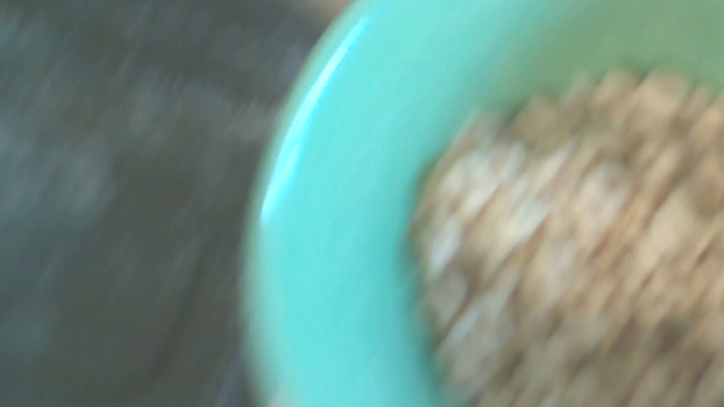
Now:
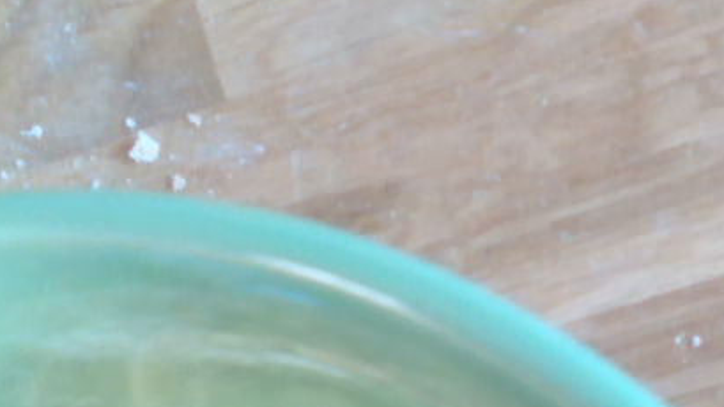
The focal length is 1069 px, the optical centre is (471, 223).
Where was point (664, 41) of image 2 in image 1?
out of view
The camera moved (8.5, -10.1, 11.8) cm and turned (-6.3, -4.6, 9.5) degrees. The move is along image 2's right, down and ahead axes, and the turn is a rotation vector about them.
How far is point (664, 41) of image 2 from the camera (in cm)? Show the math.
In image 1: out of view, so can't triangulate
Depth: about 15.0 cm
